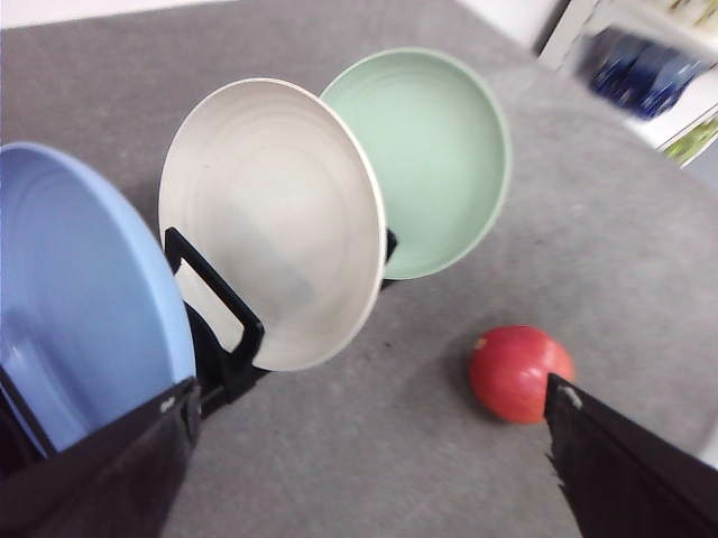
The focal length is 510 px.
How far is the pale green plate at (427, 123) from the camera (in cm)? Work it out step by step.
Real size ≈ 19.4 cm
Edges: (392, 51), (464, 253)
Size in pixels = sqrt((464 - 392)^2 + (253 - 51)^2) = 214 px
Depth = focal length * real size / size in pixels = 510 * 19.4 / 214 = 46.2 cm
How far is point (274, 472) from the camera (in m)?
0.386
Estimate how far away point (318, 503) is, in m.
0.379
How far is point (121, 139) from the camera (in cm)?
53.3
